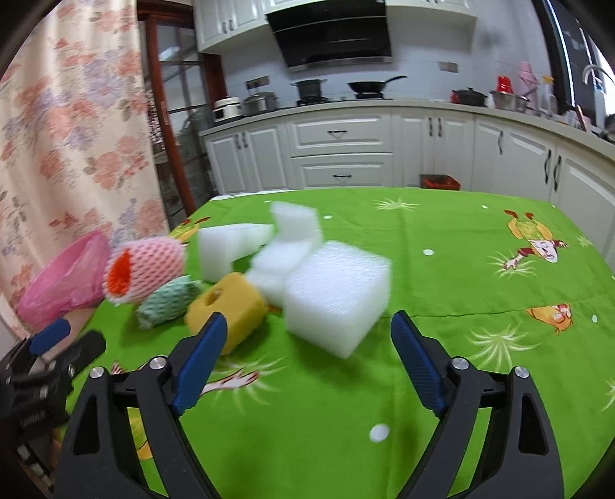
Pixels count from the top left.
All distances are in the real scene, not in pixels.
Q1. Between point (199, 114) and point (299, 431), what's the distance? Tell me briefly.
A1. Estimated: 248.7 cm.

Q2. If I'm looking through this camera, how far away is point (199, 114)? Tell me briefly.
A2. About 182.8 cm.

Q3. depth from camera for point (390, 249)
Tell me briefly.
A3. Approximately 26.0 cm.

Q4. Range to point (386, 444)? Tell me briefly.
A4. Estimated at 10.3 cm.

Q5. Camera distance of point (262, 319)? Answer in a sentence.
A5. Its depth is about 18.6 cm.

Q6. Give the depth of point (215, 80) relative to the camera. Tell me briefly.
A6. Roughly 176.2 cm.

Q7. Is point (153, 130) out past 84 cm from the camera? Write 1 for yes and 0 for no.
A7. 1

